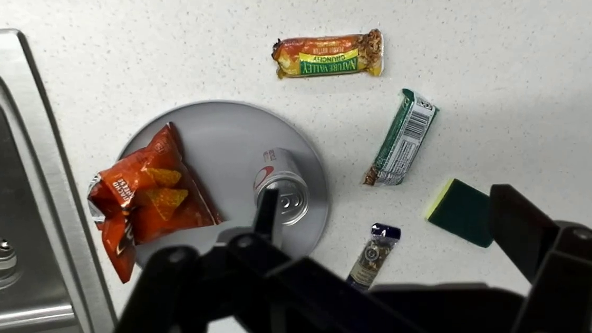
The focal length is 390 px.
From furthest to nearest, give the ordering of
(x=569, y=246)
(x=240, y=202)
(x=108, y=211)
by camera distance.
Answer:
(x=240, y=202), (x=108, y=211), (x=569, y=246)

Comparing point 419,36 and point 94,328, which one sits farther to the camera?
point 94,328

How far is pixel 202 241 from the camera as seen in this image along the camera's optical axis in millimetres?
510

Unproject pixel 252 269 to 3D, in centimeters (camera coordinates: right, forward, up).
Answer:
(-1.2, 10.4, -2.8)

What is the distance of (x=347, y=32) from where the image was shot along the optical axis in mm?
447

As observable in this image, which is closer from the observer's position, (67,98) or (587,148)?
(67,98)

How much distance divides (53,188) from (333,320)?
0.486 metres

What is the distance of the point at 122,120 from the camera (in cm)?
45.3

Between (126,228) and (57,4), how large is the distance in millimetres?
244

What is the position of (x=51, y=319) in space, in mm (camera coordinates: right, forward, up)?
(-346, 567, -217)

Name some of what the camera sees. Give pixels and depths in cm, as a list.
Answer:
- sponge (462,213): 53.8 cm
- green snack bar (404,140): 48.2 cm
- chip bag (156,194): 43.2 cm
- orange snack bar (327,56): 43.6 cm
- dark snack bar (370,257): 54.8 cm
- plate (225,126): 46.5 cm

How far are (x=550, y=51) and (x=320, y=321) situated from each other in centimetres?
54.1

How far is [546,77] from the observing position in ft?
1.609

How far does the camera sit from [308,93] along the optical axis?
466mm

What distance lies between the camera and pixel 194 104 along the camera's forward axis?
45.2 cm

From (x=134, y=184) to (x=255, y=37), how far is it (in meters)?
0.208

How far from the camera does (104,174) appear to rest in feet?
1.375

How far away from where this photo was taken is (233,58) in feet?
1.453
